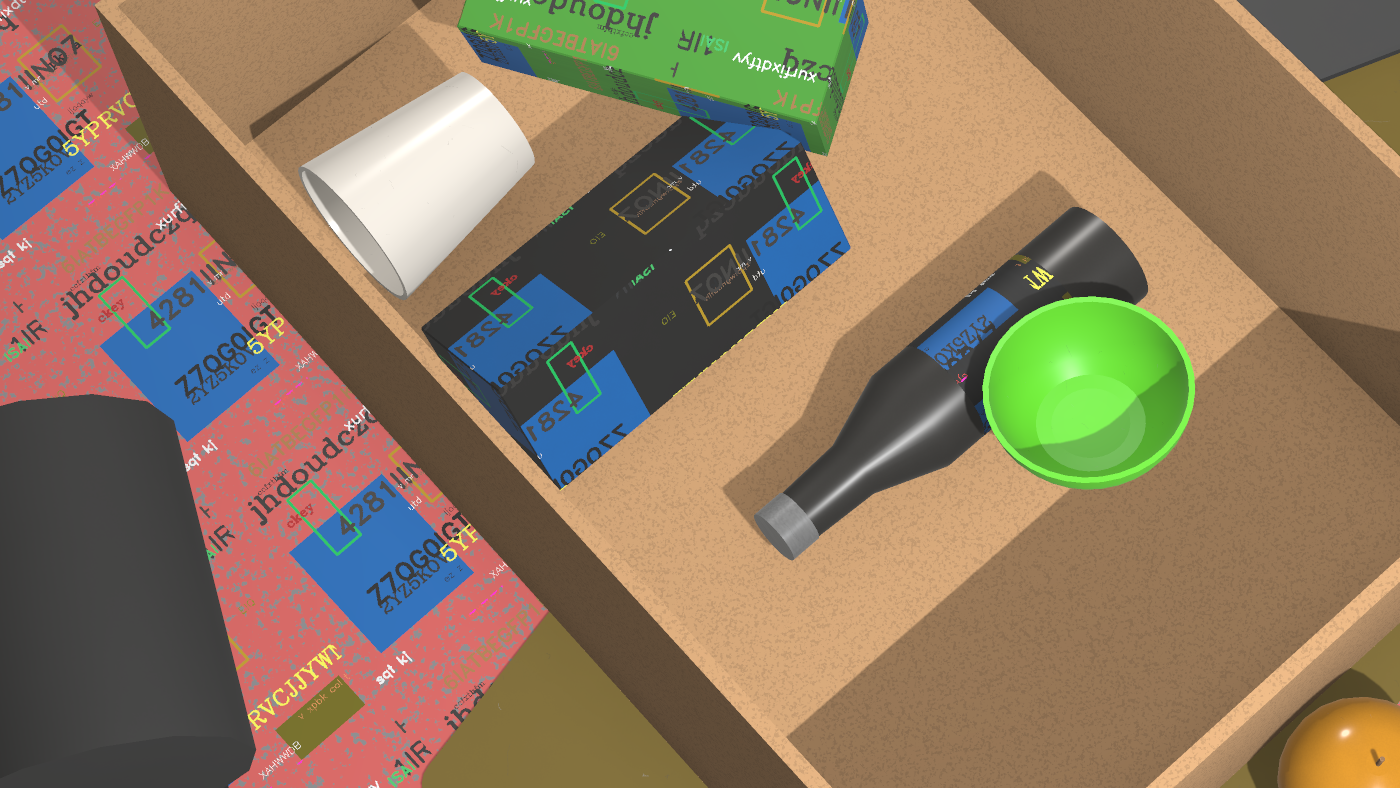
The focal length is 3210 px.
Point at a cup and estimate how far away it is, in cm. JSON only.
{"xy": [419, 180], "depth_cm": 161.7}
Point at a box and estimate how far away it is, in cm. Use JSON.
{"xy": [639, 288], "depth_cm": 157.5}
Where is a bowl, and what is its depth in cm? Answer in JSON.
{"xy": [1089, 392], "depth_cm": 161.3}
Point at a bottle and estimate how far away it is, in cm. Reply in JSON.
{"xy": [947, 379], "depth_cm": 160.1}
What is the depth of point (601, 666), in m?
1.61
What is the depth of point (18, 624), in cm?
98.2
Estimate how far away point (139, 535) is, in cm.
100.7
